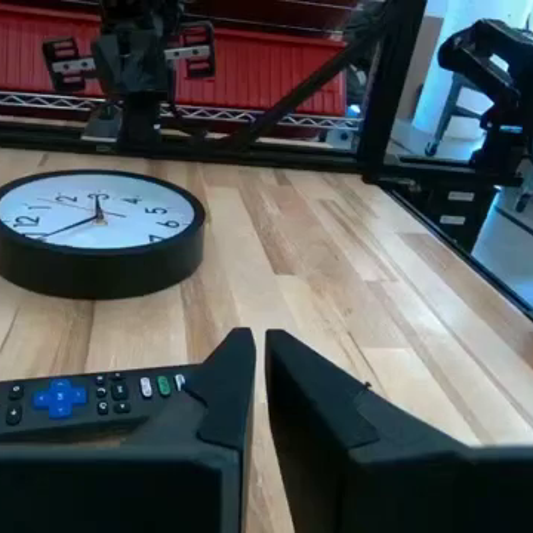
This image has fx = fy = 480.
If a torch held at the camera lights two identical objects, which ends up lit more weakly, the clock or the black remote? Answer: the clock
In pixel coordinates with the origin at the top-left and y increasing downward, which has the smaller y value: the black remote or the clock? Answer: the clock
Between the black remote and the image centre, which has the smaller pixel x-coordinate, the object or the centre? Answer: the object
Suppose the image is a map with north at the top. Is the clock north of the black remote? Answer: yes
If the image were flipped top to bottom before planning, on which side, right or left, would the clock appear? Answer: left
